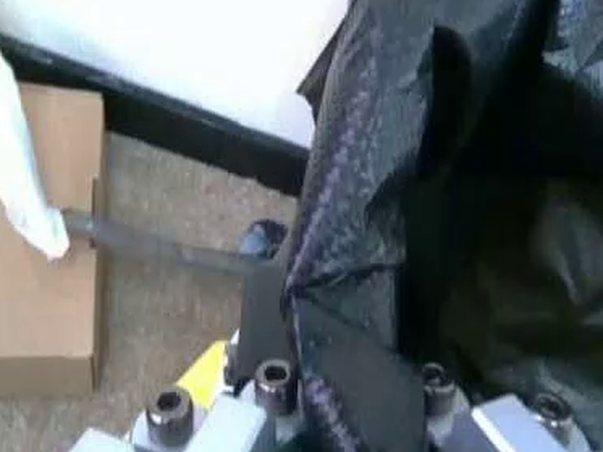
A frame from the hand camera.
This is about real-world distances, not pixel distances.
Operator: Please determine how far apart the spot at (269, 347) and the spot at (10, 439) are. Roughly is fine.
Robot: about 34 centimeters
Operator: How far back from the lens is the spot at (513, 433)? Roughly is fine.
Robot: about 8 centimeters
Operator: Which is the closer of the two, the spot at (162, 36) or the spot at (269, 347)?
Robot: the spot at (269, 347)
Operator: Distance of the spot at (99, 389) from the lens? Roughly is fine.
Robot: about 40 centimeters
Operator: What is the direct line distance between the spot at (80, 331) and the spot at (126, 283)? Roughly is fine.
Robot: about 9 centimeters
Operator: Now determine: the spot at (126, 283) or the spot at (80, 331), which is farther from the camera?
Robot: the spot at (126, 283)
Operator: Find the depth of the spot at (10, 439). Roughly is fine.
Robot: about 36 centimeters
